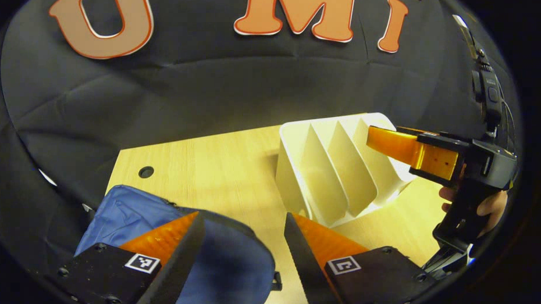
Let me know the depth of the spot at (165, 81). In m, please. 0.395m
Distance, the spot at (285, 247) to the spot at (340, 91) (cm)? 62.3cm
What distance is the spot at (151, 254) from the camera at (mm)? 74mm
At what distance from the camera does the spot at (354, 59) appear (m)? 0.519m
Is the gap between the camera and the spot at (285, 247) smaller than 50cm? yep
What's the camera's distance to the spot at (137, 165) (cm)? 50.4cm
